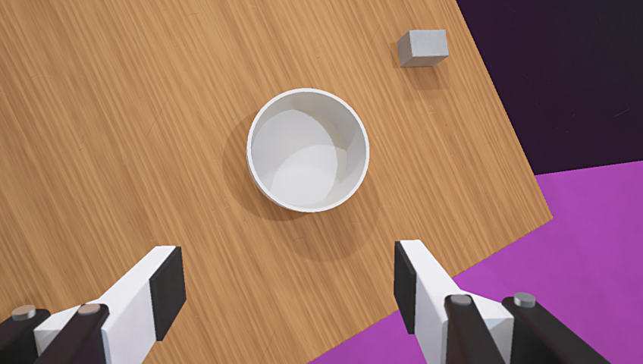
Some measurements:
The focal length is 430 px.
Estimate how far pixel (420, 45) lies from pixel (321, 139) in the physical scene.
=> 160 millimeters
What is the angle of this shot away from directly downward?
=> 15 deg
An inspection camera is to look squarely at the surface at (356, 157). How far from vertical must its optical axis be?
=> 84 deg
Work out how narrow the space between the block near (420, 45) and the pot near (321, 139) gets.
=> 110 millimeters
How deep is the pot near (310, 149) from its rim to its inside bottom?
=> 53 millimeters
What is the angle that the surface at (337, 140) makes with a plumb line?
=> 90 deg
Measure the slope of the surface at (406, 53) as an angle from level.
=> 90 deg
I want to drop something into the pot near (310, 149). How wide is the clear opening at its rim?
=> 119 millimeters
